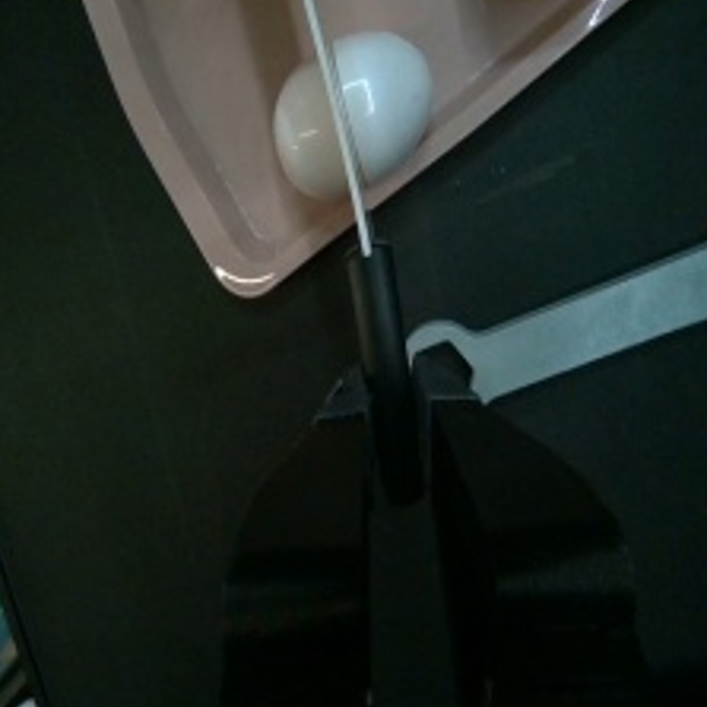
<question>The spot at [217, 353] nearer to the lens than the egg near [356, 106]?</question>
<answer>No.</answer>
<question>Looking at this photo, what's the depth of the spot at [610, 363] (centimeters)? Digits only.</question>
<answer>19.0</answer>
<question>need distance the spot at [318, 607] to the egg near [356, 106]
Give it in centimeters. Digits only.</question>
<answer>12.2</answer>
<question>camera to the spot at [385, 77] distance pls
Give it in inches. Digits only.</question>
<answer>6.3</answer>
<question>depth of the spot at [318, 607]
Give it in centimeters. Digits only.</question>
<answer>7.2</answer>
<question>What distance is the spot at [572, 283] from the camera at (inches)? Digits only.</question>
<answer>7.4</answer>
